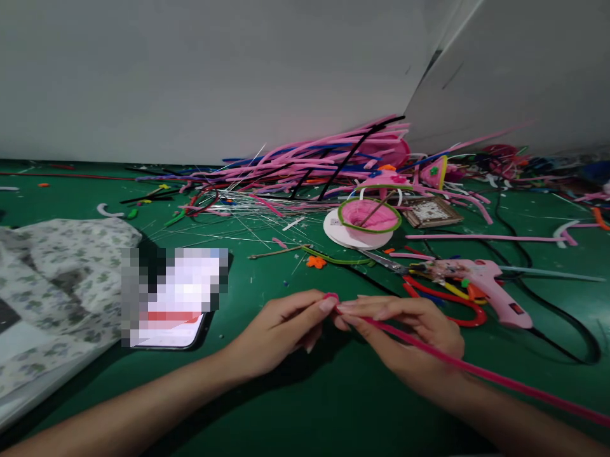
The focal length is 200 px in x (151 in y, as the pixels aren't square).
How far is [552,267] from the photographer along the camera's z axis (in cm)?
33.3

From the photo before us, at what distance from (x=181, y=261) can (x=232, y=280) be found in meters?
0.10

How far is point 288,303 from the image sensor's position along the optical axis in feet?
0.61

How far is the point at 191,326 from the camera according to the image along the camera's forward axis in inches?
8.85

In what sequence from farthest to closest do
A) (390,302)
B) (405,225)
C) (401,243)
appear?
(405,225) → (401,243) → (390,302)

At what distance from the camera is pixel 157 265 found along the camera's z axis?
0.28 meters

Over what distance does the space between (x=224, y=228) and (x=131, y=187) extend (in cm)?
27.0

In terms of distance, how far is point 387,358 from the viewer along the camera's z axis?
16.0 centimetres

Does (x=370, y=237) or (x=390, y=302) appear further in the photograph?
(x=370, y=237)

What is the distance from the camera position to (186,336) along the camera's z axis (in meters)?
0.22

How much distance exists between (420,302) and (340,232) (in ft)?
0.65

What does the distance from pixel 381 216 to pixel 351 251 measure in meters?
0.10

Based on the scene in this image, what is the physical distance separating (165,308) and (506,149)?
91.1cm

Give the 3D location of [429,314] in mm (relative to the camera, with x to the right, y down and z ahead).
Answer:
(94, 85, 149)

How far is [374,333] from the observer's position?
0.17 meters

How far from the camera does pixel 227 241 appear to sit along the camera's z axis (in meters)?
0.32

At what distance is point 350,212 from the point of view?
0.34 m

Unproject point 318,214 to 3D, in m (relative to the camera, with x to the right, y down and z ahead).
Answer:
(0.026, -0.036, 0.380)

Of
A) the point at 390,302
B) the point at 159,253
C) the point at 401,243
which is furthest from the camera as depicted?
the point at 401,243

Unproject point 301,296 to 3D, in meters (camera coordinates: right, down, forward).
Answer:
(-0.003, 0.088, 0.192)

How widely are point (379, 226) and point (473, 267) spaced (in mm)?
141

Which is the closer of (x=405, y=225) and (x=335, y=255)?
(x=335, y=255)
